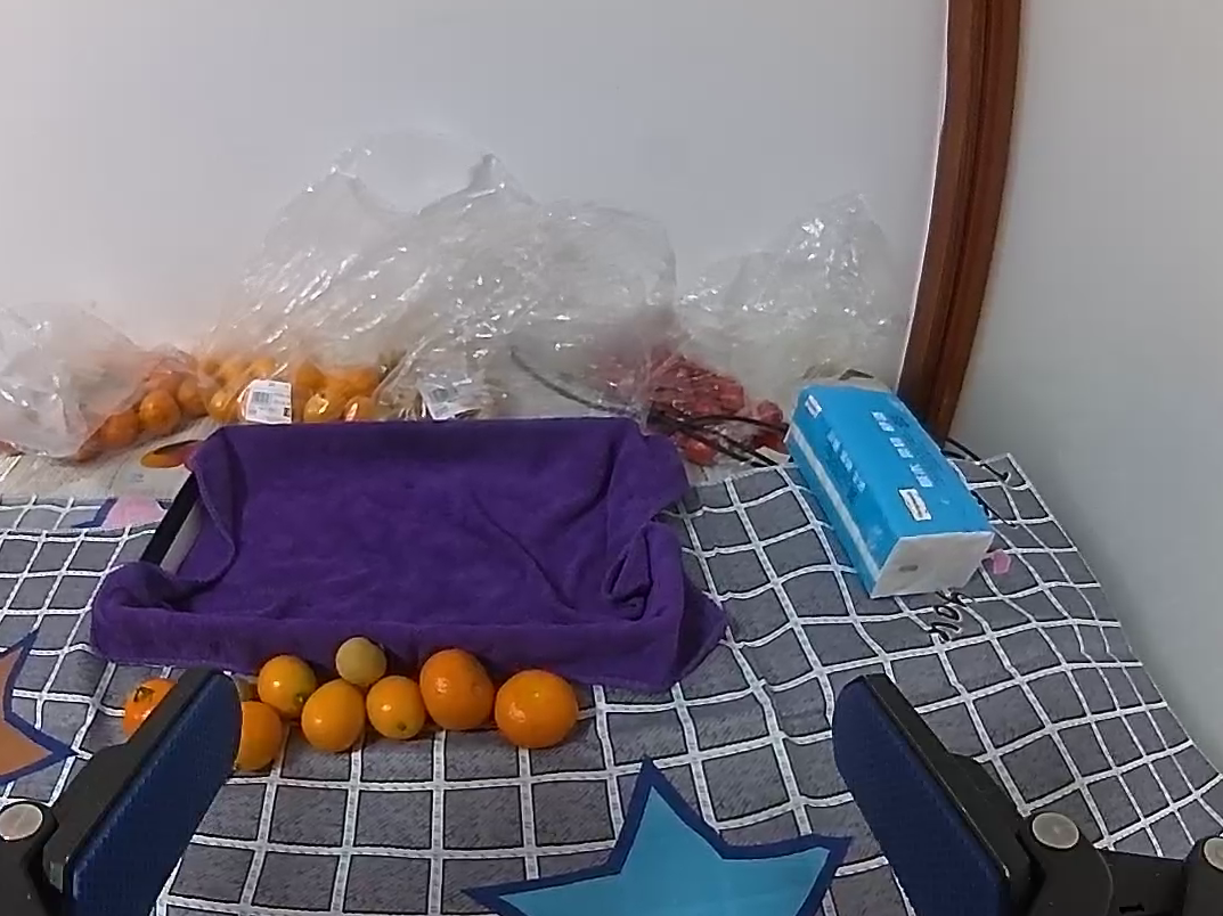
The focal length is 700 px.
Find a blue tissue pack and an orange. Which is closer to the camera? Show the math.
Blue tissue pack: at (901, 508), depth ≈ 38.1 cm
Orange: at (533, 709), depth ≈ 32.5 cm
Depths: 32.5 < 38.1
Answer: orange
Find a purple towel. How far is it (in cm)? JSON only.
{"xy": [521, 545], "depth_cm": 44.6}
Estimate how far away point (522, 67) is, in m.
0.521
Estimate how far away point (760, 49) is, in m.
0.512
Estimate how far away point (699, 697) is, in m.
0.352
